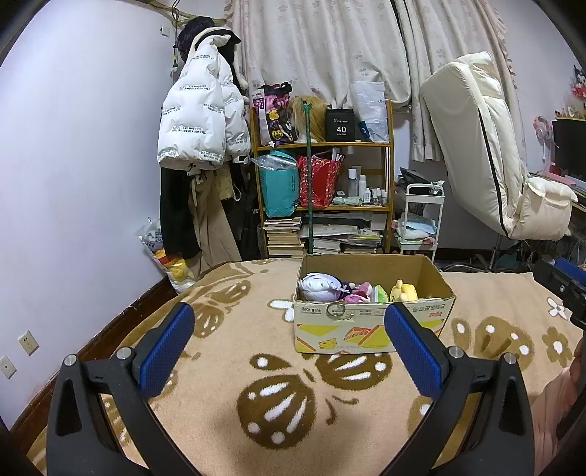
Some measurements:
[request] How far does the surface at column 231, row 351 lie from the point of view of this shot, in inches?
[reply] I'd say 13.5 in.
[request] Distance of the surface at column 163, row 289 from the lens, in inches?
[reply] 46.8 in from the camera.
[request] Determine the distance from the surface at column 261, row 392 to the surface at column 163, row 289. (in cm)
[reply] It's about 117.2 cm.
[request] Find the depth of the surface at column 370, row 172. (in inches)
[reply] Close to 48.1 in.
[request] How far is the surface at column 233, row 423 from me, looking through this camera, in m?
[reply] 0.219 m, roughly.
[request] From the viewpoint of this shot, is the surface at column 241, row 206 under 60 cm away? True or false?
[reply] False
